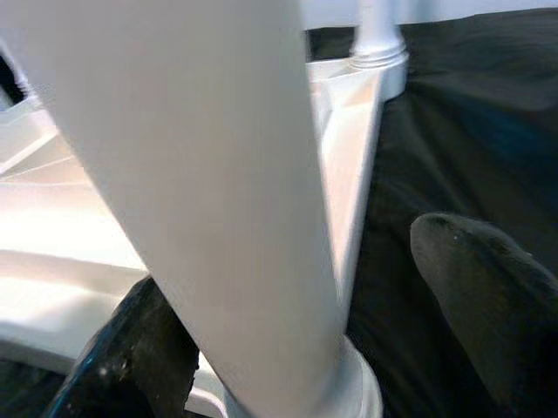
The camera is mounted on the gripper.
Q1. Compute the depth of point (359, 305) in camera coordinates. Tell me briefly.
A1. 17.4cm.

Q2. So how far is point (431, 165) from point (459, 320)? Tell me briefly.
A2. 22.5cm

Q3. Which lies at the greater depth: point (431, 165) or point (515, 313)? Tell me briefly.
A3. Point (431, 165) is the more distant one.

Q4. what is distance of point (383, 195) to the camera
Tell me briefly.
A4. Somewhere near 24.4cm.

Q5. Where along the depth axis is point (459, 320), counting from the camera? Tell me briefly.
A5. Close to 7.8cm.

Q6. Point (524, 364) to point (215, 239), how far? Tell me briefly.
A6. They're about 5.8cm apart.

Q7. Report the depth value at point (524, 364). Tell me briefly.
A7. That's 6.1cm.

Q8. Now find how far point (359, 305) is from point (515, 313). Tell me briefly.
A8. About 11.7cm apart.

